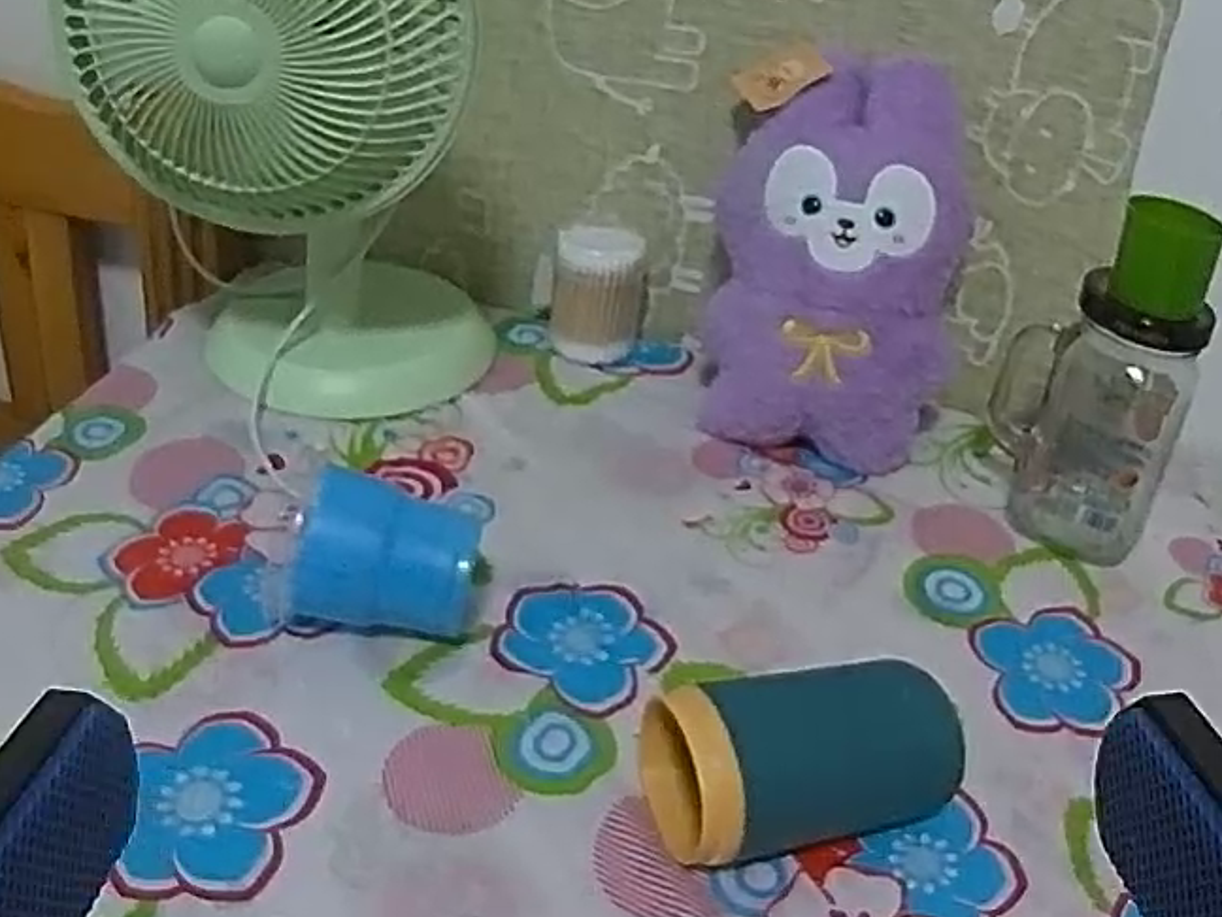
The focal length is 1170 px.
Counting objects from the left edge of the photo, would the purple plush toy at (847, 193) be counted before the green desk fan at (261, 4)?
no

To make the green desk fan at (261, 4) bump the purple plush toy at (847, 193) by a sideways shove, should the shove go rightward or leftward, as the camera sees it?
rightward

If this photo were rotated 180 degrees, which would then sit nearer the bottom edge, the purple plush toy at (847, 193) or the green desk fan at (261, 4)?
the green desk fan

